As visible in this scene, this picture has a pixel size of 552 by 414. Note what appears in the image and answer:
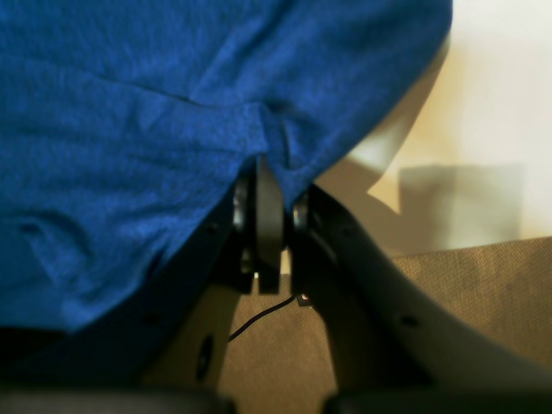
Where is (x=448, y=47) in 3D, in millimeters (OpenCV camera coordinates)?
(61, -57, 111)

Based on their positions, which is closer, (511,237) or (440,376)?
(440,376)

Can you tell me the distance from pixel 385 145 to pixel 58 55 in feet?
0.487

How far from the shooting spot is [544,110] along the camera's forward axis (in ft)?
0.357

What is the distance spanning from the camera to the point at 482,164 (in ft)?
0.395

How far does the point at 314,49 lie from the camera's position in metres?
0.109

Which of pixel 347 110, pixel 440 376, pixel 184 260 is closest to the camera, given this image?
pixel 440 376

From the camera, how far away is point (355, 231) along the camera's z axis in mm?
82

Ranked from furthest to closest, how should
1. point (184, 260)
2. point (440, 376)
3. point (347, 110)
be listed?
point (347, 110)
point (184, 260)
point (440, 376)

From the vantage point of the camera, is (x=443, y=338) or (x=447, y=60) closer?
(x=443, y=338)

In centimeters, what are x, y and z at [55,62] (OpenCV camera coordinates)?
(-9.9, -6.5, 14.2)

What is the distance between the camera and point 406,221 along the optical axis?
0.136 m

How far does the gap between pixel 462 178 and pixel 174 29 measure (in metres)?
0.128

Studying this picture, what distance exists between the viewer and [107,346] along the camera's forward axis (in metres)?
0.051

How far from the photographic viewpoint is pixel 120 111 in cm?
14.1

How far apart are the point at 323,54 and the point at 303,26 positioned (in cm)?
1.2

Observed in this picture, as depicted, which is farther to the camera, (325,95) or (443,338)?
(325,95)

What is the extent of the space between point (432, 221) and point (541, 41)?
7.2 centimetres

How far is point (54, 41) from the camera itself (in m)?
0.139

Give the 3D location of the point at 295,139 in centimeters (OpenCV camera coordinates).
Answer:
(0.7, -2.4, 11.1)

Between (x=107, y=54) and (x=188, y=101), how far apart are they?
0.041m

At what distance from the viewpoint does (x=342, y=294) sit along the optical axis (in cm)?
7.1
